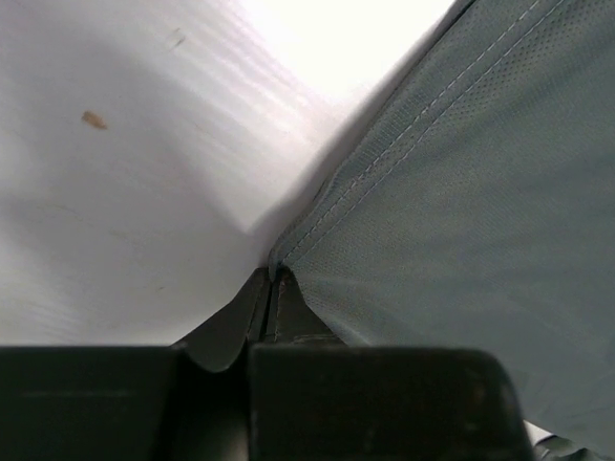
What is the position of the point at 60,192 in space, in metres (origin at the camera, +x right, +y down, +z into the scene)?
(-0.069, -0.011, 0.111)

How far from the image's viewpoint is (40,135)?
0.328 ft

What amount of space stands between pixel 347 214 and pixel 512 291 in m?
0.094

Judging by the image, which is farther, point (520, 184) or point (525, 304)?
point (525, 304)

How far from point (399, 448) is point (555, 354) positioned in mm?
240

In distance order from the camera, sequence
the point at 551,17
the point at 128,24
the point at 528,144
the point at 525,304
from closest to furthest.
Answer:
the point at 128,24 → the point at 551,17 → the point at 528,144 → the point at 525,304

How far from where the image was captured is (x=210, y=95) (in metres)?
0.105

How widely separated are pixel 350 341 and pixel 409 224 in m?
0.059

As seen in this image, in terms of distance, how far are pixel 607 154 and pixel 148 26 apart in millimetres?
153

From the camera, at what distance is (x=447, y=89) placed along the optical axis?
119 mm

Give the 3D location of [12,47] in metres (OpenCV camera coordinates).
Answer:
(-0.065, -0.041, 0.087)

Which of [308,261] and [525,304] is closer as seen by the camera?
[308,261]

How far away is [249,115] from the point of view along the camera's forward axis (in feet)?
0.364

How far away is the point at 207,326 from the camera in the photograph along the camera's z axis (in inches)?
3.61

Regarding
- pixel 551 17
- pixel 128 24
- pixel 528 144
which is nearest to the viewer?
pixel 128 24

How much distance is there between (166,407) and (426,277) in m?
0.141

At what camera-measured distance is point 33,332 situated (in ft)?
0.455

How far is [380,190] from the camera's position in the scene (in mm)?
135

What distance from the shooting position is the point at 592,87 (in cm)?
13.0

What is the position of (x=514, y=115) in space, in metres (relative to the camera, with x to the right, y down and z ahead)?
(0.064, -0.036, 0.130)

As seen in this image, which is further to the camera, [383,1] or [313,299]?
[313,299]

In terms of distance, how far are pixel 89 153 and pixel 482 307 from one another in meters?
0.165

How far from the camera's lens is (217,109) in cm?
10.8
